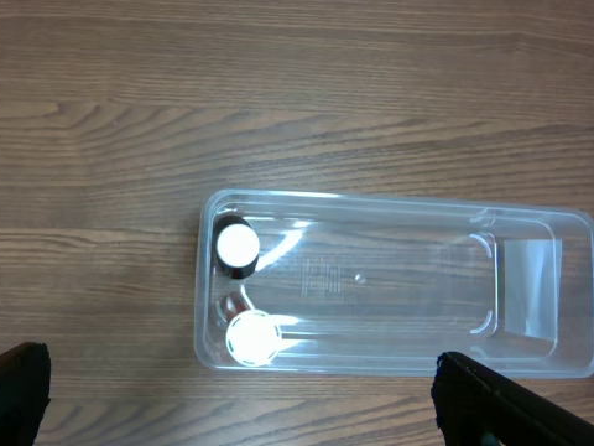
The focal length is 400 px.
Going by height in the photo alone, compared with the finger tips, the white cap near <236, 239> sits higher.
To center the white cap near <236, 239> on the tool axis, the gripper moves 0.1 inches left and 2.3 inches down.
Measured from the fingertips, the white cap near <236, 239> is 7.1 inches away.
